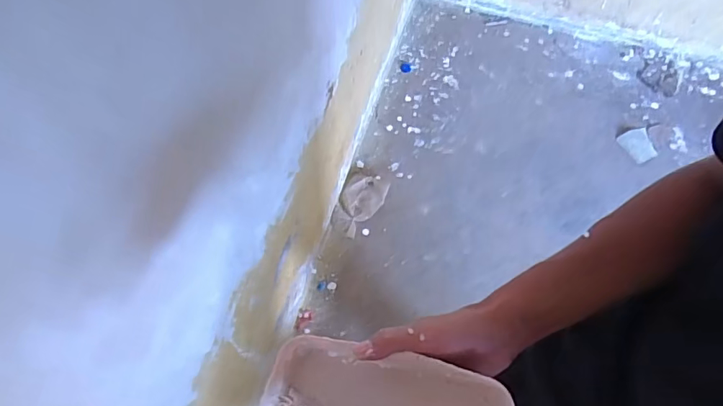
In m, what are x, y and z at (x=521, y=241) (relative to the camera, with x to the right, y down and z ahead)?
(0.497, 0.120, 1.546)

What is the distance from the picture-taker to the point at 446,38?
1.928m

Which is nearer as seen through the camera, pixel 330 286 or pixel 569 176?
pixel 330 286

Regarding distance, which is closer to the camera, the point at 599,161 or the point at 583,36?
the point at 599,161

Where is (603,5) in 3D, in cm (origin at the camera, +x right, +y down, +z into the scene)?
(90.3, -73.7, 185.0)

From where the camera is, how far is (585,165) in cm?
165.6

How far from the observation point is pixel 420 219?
1.589 meters

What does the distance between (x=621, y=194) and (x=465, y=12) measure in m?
0.918

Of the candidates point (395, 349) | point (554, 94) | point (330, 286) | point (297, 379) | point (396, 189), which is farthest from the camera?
point (554, 94)

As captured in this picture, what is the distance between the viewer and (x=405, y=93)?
5.904 ft

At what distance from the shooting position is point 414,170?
1.655 meters

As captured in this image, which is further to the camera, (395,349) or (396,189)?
(396,189)

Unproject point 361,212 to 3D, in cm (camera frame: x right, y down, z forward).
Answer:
(-0.1, 3.1, 157.4)

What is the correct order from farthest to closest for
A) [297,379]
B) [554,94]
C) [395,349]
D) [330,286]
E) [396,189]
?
1. [554,94]
2. [396,189]
3. [330,286]
4. [297,379]
5. [395,349]

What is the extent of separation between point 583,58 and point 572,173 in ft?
1.706

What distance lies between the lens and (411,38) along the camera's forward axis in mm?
1902

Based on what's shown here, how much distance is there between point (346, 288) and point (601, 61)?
51.08 inches

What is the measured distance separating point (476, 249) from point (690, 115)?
3.097 ft

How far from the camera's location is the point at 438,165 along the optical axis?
166.8 cm

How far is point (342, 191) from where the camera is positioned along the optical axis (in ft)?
5.133

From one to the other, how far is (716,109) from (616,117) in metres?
0.369

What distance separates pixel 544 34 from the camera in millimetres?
1925

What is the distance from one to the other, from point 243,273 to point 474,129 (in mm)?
1106
